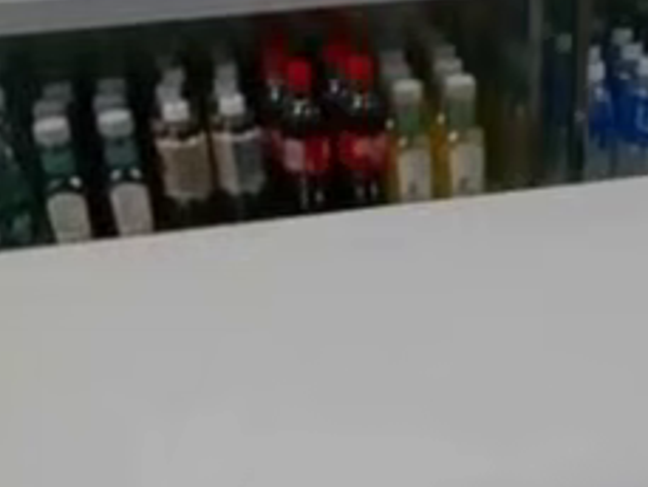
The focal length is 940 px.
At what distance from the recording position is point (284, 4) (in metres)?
1.141

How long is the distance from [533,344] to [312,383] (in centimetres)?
7.7

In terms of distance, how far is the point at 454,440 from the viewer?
0.905 feet

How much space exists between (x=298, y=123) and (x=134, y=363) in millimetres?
904

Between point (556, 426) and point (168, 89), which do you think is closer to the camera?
point (556, 426)

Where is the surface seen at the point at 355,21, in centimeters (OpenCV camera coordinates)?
(5.0, -31.3, 137.7)

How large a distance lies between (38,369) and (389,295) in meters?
0.124

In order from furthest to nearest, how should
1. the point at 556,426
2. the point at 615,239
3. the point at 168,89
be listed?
the point at 168,89, the point at 615,239, the point at 556,426

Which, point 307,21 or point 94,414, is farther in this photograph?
point 307,21

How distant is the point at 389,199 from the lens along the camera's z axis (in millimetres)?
1291

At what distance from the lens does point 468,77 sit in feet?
4.036

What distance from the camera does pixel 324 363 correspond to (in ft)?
1.037

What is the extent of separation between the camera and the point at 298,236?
1.289 feet

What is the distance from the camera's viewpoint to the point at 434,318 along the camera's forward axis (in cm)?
33.4

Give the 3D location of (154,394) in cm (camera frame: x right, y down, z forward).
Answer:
(-5.4, 5.0, 31.1)

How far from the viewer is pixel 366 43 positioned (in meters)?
1.363

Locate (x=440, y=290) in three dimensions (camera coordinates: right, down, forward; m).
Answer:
(0.044, 0.018, 0.350)

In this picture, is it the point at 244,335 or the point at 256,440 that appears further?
the point at 244,335

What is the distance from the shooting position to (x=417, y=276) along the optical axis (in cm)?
35.9

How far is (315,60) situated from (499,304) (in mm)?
979

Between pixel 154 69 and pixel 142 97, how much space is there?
3.07 inches

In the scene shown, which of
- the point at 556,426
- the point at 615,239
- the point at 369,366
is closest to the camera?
the point at 556,426

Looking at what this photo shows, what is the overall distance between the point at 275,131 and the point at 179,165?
0.127 meters
